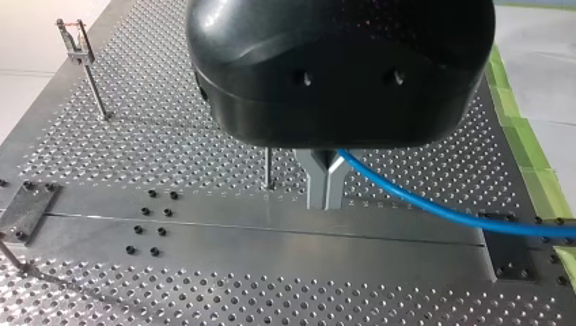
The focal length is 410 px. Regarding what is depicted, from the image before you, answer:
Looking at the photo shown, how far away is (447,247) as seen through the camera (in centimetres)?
53.0

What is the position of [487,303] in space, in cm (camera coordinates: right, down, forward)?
(22.6, 15.2, 48.0)

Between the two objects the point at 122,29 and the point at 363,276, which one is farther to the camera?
the point at 122,29

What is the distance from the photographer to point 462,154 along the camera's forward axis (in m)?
0.646

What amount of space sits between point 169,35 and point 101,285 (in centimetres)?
56.0

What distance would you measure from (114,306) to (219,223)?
154 mm

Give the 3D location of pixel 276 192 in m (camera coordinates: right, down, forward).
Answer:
(-0.021, 0.028, 0.584)

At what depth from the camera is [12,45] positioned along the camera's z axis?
1769mm

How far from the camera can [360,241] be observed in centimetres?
53.3

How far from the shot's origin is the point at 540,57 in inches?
33.56

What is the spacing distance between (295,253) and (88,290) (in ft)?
0.799

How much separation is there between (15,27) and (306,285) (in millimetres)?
1827

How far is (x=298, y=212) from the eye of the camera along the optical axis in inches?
22.10

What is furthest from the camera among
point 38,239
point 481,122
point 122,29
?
point 122,29

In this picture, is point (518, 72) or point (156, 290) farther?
point (518, 72)

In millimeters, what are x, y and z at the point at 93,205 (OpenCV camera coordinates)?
(-267, 45, 558)

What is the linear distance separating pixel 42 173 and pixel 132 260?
0.703ft

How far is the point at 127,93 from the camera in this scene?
0.726 m

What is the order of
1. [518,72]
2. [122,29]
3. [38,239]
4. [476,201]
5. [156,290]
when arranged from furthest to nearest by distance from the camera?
[122,29]
[518,72]
[476,201]
[38,239]
[156,290]

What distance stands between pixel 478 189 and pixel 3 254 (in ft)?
2.079

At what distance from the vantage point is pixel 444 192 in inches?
23.32

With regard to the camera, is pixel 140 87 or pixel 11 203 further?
pixel 140 87

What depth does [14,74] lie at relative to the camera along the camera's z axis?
1.893m
